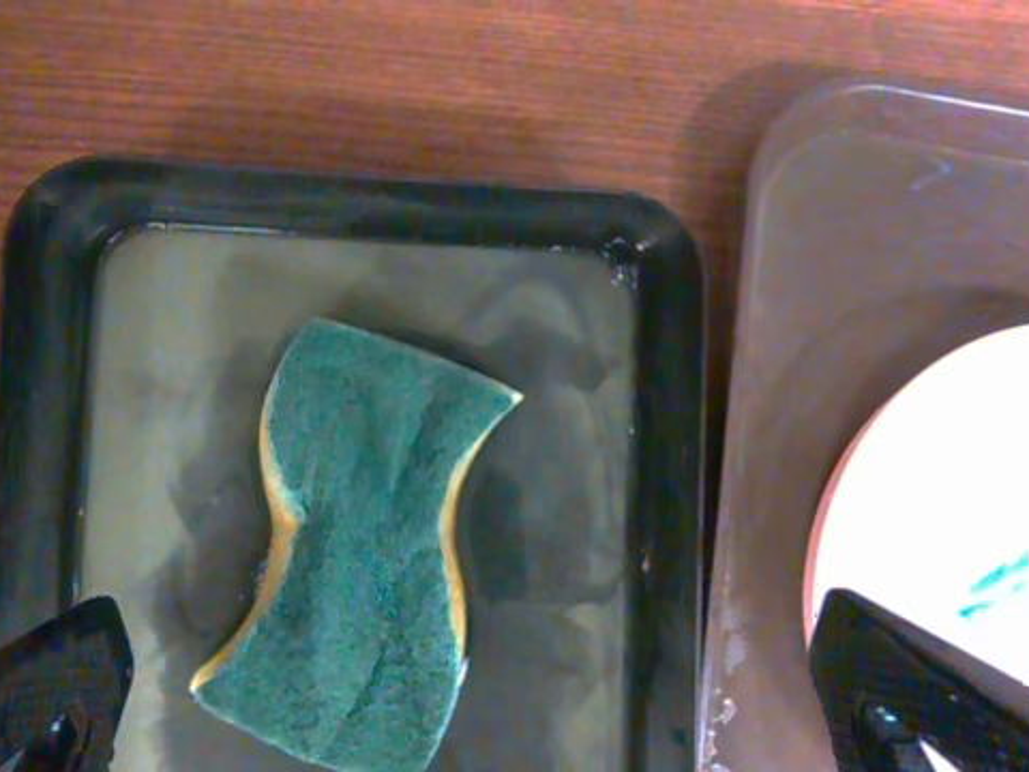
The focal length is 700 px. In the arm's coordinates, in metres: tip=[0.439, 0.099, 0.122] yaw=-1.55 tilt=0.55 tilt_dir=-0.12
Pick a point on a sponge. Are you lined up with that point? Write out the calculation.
Sponge: pixel (363, 545)
Where the gripper would land: (439, 539)
Gap right in the image ≈ -0.021 m
Gap up in the image ≈ -0.002 m
Image right, in the arm's axes = (cos(yaw), sin(yaw)) = (cos(-1.55), sin(-1.55)) = (0.021, -1.000)
Image up, in the arm's axes = (-sin(yaw), cos(yaw)) = (1.000, 0.021)
Move = gap right * image right + gap up * image up = -0.021 * (0.021, -1.000) + (-0.002) * (1.000, 0.021) = (-0.002, 0.021) m
Goal = tip + move = (0.439, 0.099) + (-0.002, 0.021) = (0.437, 0.120) m
Distance to move = sqrt((-0.002)^2 + 0.021^2) = 0.021 m
Lined up (within 0.02 m)? 0.021 >= 0.02, so no
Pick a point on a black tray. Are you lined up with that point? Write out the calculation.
Black tray: pixel (41, 432)
Where the gripper would land: (439, 539)
Gap right in the image ≈ -0.112 m
Gap up in the image ≈ 0.029 m
Image right, in the arm's axes = (cos(yaw), sin(yaw)) = (cos(-1.55), sin(-1.55)) = (0.021, -1.000)
Image up, in the arm's axes = (-sin(yaw), cos(yaw)) = (1.000, 0.021)
Move = gap right * image right + gap up * image up = -0.112 * (0.021, -1.000) + 0.029 * (1.000, 0.021) = (0.027, 0.113) m
Goal = tip + move = (0.439, 0.099) + (0.027, 0.113) = (0.466, 0.212) m
Distance to move = sqrt(0.027^2 + 0.113^2) = 0.116 m
Lined up (within 0.02 m)? 0.116 >= 0.02, so no
